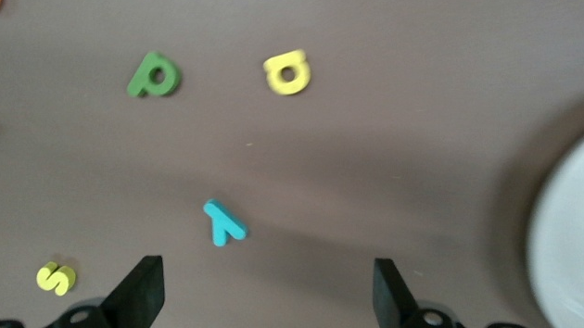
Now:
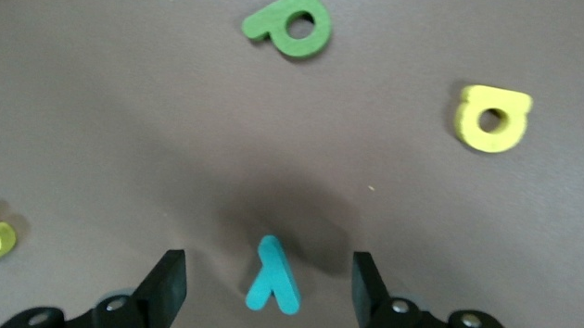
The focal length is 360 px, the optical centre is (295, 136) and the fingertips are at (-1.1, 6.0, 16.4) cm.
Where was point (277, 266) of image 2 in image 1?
[219, 214]
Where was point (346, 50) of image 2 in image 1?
[191, 75]
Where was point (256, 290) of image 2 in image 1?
[216, 234]
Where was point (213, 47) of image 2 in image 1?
[120, 110]
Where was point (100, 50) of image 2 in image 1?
[64, 142]
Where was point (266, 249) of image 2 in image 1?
[209, 208]
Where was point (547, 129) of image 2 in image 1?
[322, 61]
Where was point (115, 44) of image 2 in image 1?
[70, 134]
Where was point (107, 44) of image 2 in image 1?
[65, 136]
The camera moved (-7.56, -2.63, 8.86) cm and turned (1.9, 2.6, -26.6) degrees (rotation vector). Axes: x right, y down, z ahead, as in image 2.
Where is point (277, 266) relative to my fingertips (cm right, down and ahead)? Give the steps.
Match in image 1: (219, 214)
Lens distortion: small
Without the rotation = (219, 214) rotated by (-1.9, -2.6, 26.6) degrees = (172, 180)
Parallax in x = 172 - 277 = -105 px
Pixels from centre = 172 - 295 = -123 px
Depth = (focal length × move right - pixels from centre × move ahead) / parallax = (360 × (-7.56) - (-123) × 8.86) / (-105) = (-2721.6 - (-1089.78)) / (-105) = -1631.82 / (-105) = 15.5 cm
Right of the camera = (x - centre x) × depth / focal length = (277 - 295) × 15.5 / 360 = -0.8 cm
Down from the camera = (y - centre y) × depth / focal length = (266 - 136) × 15.5 / 360 = 5.6 cm
Offset = (right, down, depth) - fingertips = (-0.8, 5.6, 15.5) - (-1.1, 6.0, 16.4) = (0.3, -0.4, -0.9) cm
Between the fingers? yes
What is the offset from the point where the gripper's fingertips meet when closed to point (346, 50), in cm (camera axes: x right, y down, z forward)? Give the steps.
Match in image 1: (191, 75)
Lens distortion: small
Without the rotation = (191, 75) rotated by (-1.9, -2.6, 26.6) degrees = (210, 42)
Parallax in x = 210 - 346 = -136 px
Pixels from centre = 210 - 295 = -85 px
Depth = (focal length × move right - pixels from centre × move ahead) / parallax = (360 × (-7.56) - (-85) × 8.86) / (-136) = (-2721.6 - (-753.1)) / (-136) = -1968.5 / (-136) = 14.5 cm
Right of the camera = (x - centre x) × depth / focal length = (346 - 295) × 14.5 / 360 = 2.1 cm
Down from the camera = (y - centre y) × depth / focal length = (50 - 136) × 14.5 / 360 = -3.5 cm
Offset = (right, down, depth) - fingertips = (2.1, -3.5, 14.5) - (-1.1, 6.0, 16.4) = (3.2, -9.5, -1.9) cm
Between the fingers? no
